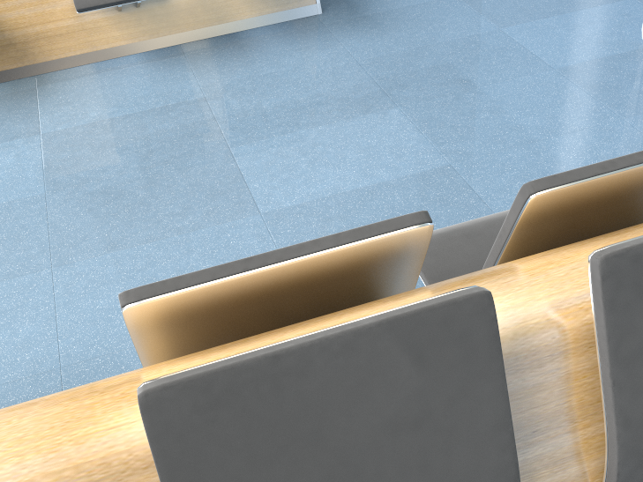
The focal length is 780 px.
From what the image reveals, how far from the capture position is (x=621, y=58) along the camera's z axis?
3.48 meters

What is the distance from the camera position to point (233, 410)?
39.5 inches

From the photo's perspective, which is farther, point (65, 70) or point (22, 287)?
point (65, 70)

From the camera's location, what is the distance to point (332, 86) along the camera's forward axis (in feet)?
11.5

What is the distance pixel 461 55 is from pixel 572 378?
105 inches

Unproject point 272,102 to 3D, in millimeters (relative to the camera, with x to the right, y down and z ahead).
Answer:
(-217, -608, 3430)

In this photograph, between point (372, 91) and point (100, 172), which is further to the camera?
point (372, 91)

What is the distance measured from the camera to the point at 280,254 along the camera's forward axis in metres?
1.17

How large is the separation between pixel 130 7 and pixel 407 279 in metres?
3.04

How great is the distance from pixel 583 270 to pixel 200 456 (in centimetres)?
65

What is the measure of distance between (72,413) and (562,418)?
0.74 meters

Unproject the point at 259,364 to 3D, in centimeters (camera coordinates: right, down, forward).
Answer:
(-8, 16, 100)

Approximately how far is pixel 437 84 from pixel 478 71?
208 mm

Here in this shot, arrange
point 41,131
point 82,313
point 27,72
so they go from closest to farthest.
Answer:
point 82,313, point 41,131, point 27,72

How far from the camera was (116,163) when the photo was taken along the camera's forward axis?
10.3ft

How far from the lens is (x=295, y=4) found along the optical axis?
4.12m

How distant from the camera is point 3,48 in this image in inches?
149

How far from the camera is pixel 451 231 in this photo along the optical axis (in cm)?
195

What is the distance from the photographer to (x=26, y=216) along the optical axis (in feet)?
9.48

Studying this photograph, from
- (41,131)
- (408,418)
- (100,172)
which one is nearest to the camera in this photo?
(408,418)

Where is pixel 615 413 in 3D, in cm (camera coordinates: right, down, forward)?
(43, 26, 117)

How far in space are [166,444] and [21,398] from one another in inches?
53.6

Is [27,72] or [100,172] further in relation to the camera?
[27,72]
